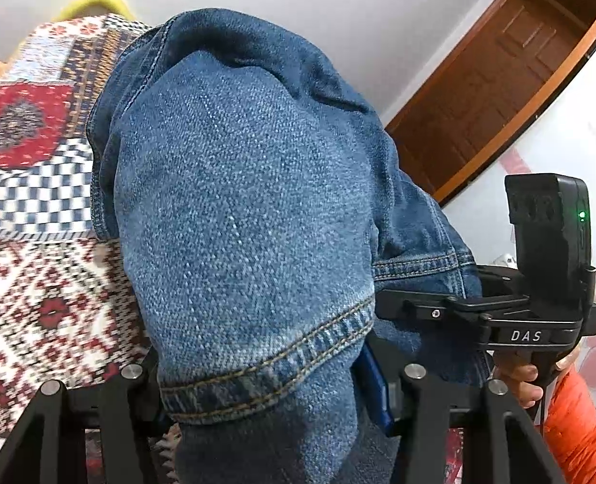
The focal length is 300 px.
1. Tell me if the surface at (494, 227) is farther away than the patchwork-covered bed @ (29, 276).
yes
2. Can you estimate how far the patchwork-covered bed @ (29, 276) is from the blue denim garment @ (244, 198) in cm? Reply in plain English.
Somewhere around 28.1 centimeters.
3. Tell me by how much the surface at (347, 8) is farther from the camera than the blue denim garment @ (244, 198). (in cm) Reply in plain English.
Just about 113.3 centimeters.
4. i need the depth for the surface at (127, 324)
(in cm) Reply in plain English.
Somewhere near 25.3 centimeters.
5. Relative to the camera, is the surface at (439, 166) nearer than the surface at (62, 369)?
no
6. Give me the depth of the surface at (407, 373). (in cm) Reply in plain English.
About 8.9 centimeters from the camera.
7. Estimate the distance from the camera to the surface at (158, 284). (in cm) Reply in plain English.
Its depth is about 7.8 centimeters.
